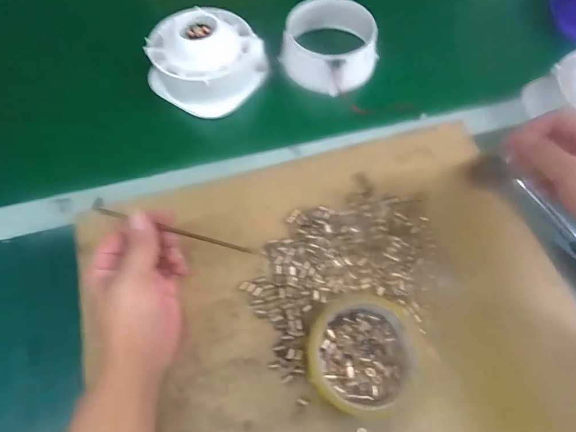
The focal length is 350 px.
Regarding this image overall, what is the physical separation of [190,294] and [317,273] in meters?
0.123

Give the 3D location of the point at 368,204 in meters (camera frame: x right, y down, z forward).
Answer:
(0.086, -0.012, 0.366)

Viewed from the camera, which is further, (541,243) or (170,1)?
(170,1)

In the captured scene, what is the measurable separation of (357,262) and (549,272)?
0.196 meters

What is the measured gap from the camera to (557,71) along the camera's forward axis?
0.409m

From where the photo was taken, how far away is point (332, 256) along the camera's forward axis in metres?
0.344

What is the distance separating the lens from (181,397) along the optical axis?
0.297 metres

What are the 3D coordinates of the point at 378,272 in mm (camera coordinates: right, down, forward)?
(90, 55, 339)

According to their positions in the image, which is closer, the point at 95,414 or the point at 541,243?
the point at 95,414

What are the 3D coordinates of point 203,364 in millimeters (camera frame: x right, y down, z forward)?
(-75, 132, 309)

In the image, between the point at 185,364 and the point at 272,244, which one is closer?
the point at 185,364

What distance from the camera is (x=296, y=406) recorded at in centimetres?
29.3

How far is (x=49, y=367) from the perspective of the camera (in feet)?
1.073

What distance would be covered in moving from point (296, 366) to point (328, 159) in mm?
227

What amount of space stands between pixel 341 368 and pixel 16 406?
28.0cm

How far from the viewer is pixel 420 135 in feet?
1.339

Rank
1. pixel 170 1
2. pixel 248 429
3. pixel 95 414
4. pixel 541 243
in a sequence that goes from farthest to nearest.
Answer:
pixel 170 1
pixel 541 243
pixel 248 429
pixel 95 414

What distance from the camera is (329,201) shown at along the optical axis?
375mm

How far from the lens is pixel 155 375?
11.11 inches

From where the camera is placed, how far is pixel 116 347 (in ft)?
0.845

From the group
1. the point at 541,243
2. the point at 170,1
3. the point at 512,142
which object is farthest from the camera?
the point at 170,1

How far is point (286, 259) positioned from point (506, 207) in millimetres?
242

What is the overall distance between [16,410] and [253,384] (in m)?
0.203
